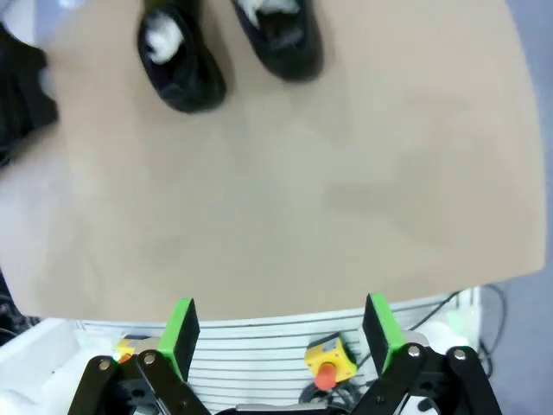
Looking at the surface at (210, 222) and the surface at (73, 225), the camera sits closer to the surface at (210, 222).
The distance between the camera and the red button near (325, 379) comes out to 0.493 m.
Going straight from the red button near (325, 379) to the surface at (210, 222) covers 0.334 m.
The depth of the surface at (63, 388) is 0.553 m.
